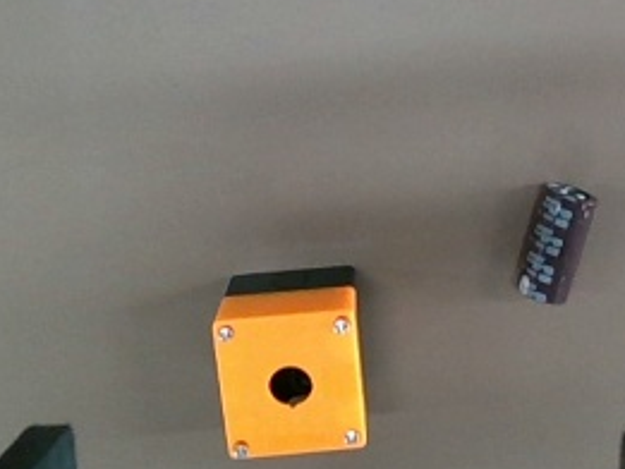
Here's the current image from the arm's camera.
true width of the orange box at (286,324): 72 mm
